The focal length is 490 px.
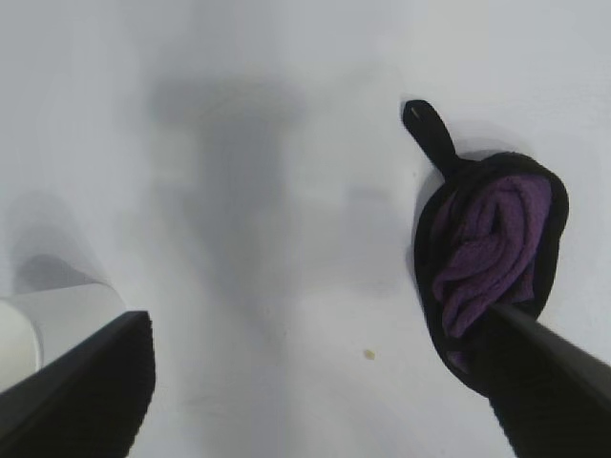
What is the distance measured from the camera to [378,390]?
280 millimetres

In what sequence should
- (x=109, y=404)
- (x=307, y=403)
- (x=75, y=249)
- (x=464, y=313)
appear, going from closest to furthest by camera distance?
1. (x=109, y=404)
2. (x=464, y=313)
3. (x=307, y=403)
4. (x=75, y=249)

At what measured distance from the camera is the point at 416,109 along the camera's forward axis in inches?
10.57

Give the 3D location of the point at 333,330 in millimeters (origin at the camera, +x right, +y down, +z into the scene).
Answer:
(15, 67, 290)

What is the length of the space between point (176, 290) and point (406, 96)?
0.192 meters

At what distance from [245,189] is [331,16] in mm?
116

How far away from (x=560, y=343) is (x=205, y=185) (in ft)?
0.838

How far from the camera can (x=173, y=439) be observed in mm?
327

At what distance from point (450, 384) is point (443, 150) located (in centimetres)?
12.7

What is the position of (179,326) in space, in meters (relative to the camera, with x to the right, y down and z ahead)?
(-0.086, 0.072, 0.327)

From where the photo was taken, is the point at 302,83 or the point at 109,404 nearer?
the point at 109,404

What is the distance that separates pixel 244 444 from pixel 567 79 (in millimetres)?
278

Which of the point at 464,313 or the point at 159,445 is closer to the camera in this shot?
the point at 464,313

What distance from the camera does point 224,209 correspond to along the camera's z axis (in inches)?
12.41

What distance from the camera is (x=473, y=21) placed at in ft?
0.864

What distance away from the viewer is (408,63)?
0.902 feet

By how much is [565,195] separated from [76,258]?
1.043 feet

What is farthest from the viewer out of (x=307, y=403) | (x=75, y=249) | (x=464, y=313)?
(x=75, y=249)

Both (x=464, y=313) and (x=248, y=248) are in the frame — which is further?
(x=248, y=248)

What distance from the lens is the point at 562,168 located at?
0.249 metres

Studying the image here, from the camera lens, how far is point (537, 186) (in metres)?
0.237

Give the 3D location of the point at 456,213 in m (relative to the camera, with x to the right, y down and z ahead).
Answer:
(0.071, -0.002, 0.237)

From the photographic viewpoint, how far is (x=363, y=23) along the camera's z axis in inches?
11.17
